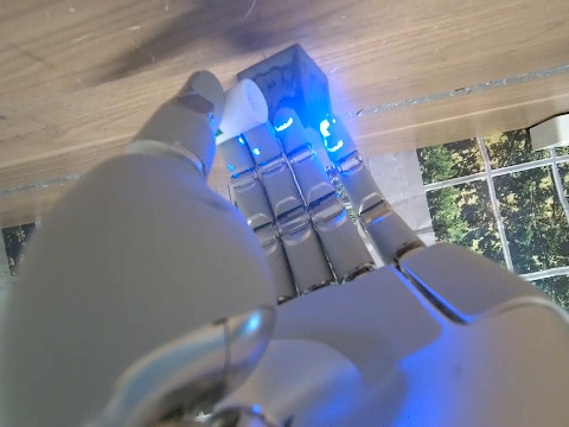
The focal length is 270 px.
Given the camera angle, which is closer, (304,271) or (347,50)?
(304,271)

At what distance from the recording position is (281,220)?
13.1cm

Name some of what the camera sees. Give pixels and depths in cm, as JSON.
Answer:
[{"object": "block", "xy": [293, 72], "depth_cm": 17.5}]

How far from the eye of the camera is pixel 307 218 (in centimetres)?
12.8

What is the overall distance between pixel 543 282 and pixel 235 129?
629 millimetres

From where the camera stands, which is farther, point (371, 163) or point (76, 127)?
point (371, 163)

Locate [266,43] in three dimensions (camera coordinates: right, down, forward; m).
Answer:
(-0.011, -0.100, 0.174)

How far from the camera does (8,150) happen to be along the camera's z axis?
28.9 cm

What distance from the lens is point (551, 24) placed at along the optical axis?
7.25 inches

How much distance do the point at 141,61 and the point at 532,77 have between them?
0.376m

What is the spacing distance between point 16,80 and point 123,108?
6.0 cm

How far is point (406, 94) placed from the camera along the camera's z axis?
0.272 metres

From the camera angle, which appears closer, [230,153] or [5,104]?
[230,153]

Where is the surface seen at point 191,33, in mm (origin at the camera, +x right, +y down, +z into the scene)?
(-52, -94, 160)

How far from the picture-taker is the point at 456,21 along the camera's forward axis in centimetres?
17.2

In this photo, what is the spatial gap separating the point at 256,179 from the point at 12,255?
946 mm

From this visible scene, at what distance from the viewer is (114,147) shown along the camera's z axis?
316 millimetres

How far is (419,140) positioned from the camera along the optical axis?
0.461 meters
